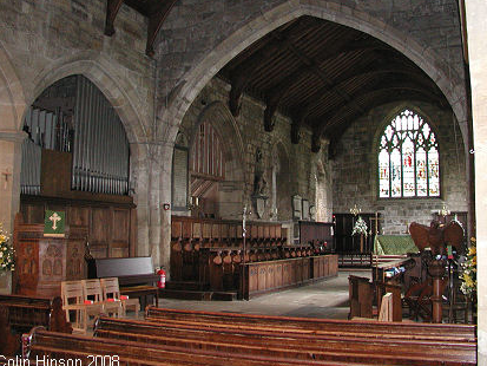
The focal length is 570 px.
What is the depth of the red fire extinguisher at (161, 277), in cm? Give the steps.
Opposite edges: (161, 266), (161, 288)
True span ≈ 35.3 cm
Span in the image = 288 − 266 = 22 px
Distance from the camera = focal length × true span / span in the image = 570 × 35.3 / 22 = 914.6 cm
